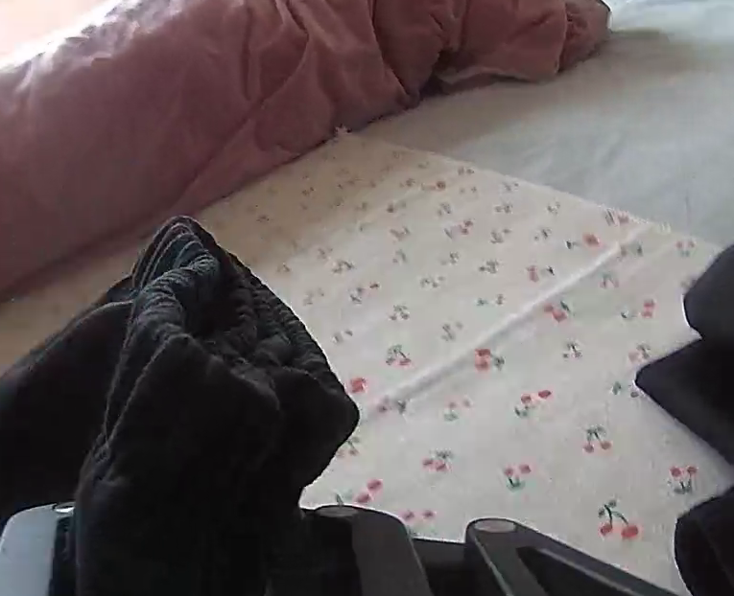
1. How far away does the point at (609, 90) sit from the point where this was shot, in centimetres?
Roughly 57.0 cm.
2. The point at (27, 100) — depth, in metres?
Roughly 0.569 m.
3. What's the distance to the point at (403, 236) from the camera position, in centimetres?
Roughly 44.0 cm.
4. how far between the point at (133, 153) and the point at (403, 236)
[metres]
Roughly 0.282 m.
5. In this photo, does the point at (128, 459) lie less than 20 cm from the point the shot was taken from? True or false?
True.
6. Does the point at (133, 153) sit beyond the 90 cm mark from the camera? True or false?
False.
